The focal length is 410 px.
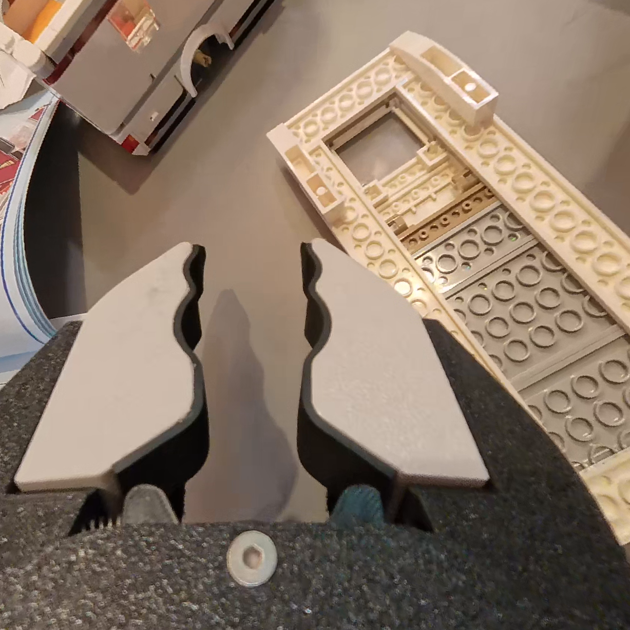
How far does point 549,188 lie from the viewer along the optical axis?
134mm

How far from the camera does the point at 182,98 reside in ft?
0.59

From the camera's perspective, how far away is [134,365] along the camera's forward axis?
0.08m

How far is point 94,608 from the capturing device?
0.149 feet

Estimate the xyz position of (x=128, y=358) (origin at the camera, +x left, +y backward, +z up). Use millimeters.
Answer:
(38, -79, -8)

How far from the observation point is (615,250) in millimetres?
127

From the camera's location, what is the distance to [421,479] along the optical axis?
68 mm

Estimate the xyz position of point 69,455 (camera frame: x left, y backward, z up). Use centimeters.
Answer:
(3.9, -6.2, -2.2)

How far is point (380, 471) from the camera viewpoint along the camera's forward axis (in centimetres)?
6.8

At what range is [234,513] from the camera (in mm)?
150

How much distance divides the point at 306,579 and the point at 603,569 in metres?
0.04

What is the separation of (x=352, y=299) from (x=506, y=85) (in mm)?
114

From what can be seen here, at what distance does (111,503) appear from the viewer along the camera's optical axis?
0.205 ft

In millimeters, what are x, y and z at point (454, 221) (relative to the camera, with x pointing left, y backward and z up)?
(-44, -140, 31)
